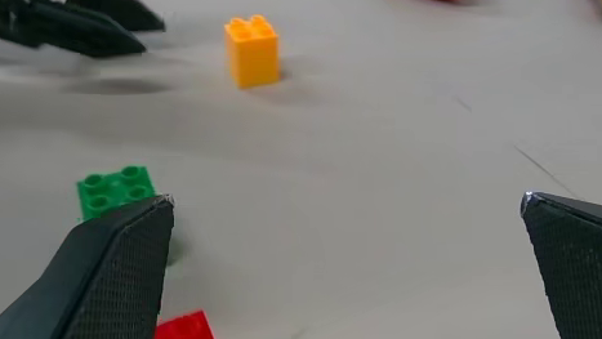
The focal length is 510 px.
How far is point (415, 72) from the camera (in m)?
0.380
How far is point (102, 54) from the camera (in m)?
0.345
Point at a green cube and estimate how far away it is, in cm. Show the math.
Pixel: (102, 193)
Endpoints: (80, 200), (149, 175)
Size in pixels = √((149 − 80)² + (200 − 175)²) = 73 px
Actual size ≈ 2.9 cm
Distance from the camera = focal length × actual size / size in pixels = 510 × 2.9 / 73 = 20.3 cm
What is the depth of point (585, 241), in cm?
7.9
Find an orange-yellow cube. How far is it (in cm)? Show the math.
Pixel: (250, 39)
Endpoints: (249, 20), (257, 85)
Size in pixels = √((257 − 249)² + (85 − 20)²) = 65 px
Actual size ≈ 4.7 cm
Distance from the camera = focal length × actual size / size in pixels = 510 × 4.7 / 65 = 36.9 cm
